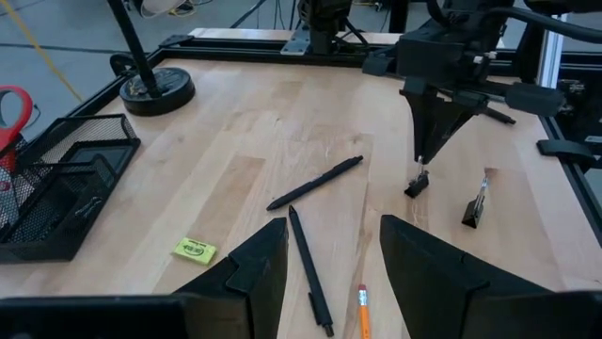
Q: how much distance between gripper fingers and the orange pencil
A: 18.8 centimeters
Q: wrist cam says up or down from the tool axis for the black pen at (316,295)?
A: Down
Q: Please report the distance between the lens and the black pen at (316,295).
A: 27.4 centimeters
